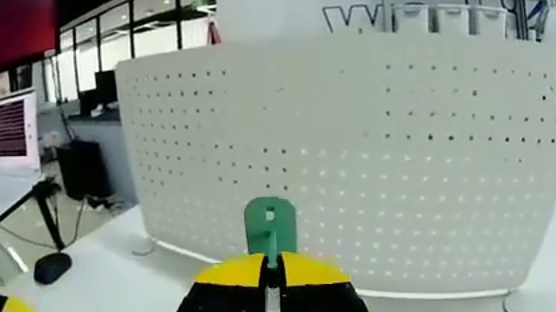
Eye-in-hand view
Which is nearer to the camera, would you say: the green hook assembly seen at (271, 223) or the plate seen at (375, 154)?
I'd say the green hook assembly.
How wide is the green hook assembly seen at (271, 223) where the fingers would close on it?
Around 0.025 metres, I'd say.
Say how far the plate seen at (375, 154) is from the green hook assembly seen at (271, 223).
Looks like 0.223 metres.
